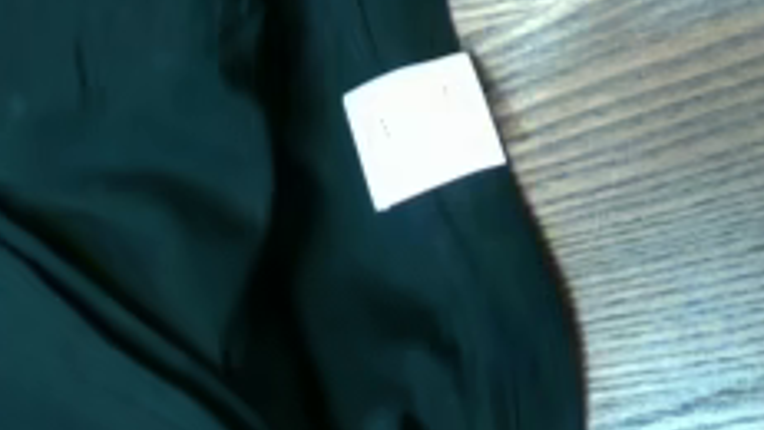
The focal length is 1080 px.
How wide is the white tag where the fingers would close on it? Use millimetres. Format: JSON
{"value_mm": 29}
